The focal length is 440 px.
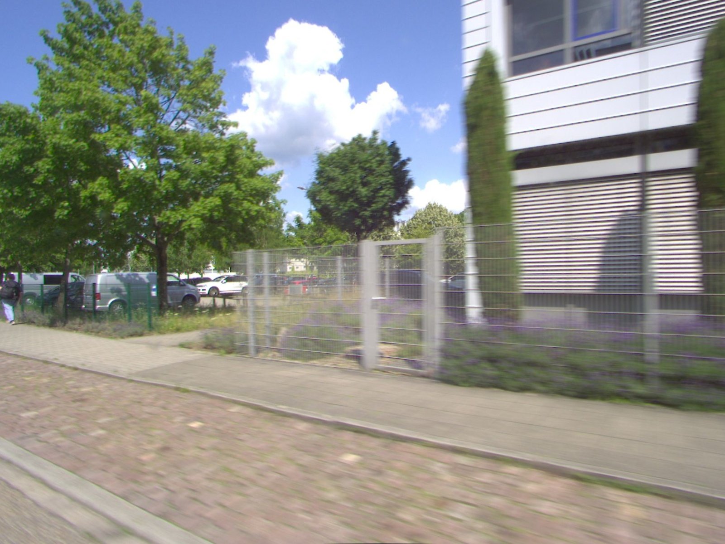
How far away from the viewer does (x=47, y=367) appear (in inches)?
316

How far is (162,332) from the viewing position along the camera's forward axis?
12.0 m

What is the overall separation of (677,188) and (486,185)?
335 centimetres

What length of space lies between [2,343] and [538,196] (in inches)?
498

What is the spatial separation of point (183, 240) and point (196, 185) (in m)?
7.29

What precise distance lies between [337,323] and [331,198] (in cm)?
606

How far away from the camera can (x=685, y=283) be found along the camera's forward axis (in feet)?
22.0

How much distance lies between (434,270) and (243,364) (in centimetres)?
365

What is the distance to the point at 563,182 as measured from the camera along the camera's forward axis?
7544mm

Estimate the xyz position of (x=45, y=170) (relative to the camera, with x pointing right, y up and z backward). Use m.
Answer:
(-8.30, 2.55, -11.99)

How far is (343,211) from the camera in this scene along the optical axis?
14.1 meters

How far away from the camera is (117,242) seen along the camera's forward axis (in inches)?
672

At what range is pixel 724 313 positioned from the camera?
5192 millimetres

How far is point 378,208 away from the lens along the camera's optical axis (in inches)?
549

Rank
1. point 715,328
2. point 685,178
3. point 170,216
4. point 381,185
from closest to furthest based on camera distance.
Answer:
point 715,328, point 685,178, point 170,216, point 381,185

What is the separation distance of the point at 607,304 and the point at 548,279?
1.03 metres

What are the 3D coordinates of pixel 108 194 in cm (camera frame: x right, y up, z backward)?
(-695, 205, -1250)

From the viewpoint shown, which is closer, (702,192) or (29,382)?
(702,192)

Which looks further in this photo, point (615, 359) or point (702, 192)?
point (702, 192)

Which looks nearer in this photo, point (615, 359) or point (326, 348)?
point (615, 359)

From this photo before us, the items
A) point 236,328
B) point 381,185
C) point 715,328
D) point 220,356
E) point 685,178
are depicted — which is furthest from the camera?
point 381,185

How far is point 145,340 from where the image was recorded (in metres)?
10.8

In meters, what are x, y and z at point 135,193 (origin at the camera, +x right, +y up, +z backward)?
(-6.68, 2.21, -13.39)
